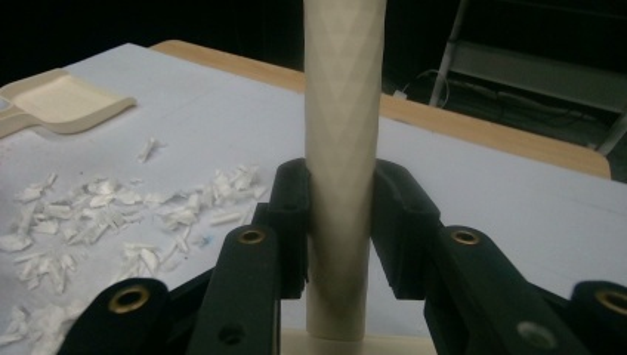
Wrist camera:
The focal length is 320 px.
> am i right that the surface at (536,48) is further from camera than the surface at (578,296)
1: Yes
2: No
1
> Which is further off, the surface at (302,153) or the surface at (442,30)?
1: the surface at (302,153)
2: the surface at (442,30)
2
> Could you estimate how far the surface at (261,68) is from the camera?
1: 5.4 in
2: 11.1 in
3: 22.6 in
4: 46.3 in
3
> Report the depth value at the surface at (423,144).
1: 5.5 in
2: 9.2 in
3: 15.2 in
3
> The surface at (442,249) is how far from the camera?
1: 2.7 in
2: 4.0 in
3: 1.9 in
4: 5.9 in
1
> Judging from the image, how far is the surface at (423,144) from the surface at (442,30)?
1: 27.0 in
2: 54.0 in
2
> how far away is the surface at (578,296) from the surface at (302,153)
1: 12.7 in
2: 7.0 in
1
